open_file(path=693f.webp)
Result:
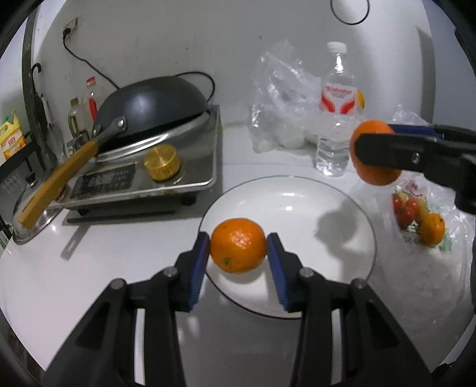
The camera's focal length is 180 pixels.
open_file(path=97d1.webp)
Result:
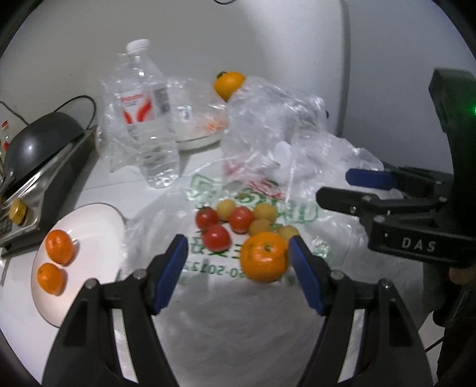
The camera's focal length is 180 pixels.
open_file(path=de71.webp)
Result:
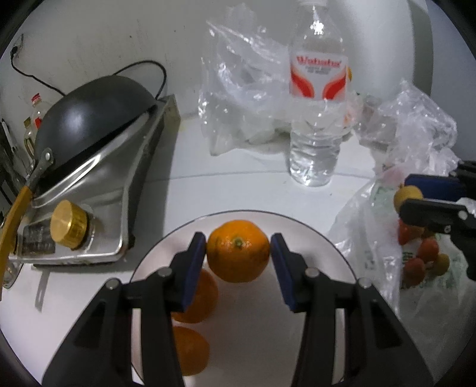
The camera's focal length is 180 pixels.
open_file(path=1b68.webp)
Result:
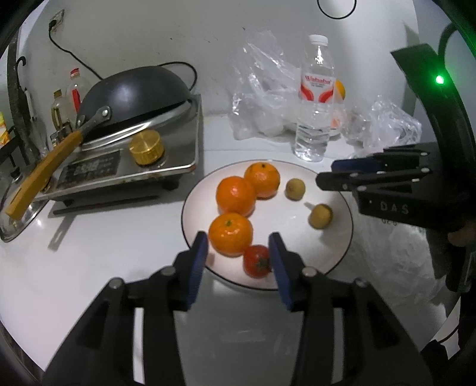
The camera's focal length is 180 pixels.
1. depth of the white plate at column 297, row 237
17.7 cm
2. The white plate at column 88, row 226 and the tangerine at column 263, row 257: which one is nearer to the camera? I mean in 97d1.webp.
the tangerine
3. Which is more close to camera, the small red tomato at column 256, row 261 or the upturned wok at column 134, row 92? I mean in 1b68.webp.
the small red tomato
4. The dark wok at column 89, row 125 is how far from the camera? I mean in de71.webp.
18.6 cm
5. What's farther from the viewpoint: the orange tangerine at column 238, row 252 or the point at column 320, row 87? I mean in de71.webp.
the point at column 320, row 87
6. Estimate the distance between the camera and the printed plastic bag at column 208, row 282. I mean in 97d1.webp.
15.4 cm
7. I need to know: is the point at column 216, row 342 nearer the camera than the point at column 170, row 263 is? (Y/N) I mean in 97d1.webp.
N
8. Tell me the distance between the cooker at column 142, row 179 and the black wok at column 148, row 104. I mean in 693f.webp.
17.3 cm
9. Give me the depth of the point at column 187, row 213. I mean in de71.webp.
21.0 cm
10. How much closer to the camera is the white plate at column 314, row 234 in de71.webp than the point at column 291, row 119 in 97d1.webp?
9.1 cm
